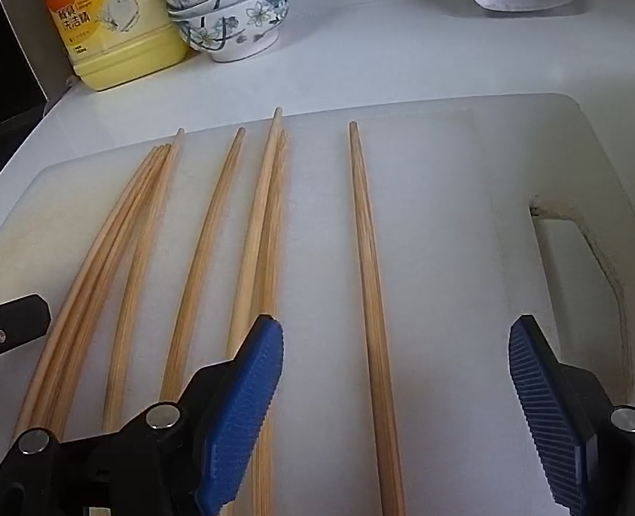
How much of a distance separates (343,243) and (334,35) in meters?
0.263

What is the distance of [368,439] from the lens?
13.5 cm

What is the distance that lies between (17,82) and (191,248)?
0.436 meters

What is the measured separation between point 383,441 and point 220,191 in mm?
147

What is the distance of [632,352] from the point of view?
0.127 meters

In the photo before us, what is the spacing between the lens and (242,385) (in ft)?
0.307

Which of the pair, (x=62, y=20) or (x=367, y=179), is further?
(x=62, y=20)

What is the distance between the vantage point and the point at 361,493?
124mm

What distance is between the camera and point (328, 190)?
21.4 cm

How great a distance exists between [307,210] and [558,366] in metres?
0.142

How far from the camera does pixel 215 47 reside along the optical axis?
0.369 m

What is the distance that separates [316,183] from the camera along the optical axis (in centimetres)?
22.0

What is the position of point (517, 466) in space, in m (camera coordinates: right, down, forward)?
(0.055, 0.062, 0.116)

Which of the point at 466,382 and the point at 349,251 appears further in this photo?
the point at 349,251

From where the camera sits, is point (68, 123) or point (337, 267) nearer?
point (337, 267)

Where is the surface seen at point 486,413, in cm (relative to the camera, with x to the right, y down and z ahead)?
(5.0, 4.9, 13.0)

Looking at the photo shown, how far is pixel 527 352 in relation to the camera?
0.317 ft

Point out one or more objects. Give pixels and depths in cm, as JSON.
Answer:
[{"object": "white cutting board", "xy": [454, 159], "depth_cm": 20.8}, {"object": "single chopstick", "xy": [379, 347], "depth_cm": 15.3}]
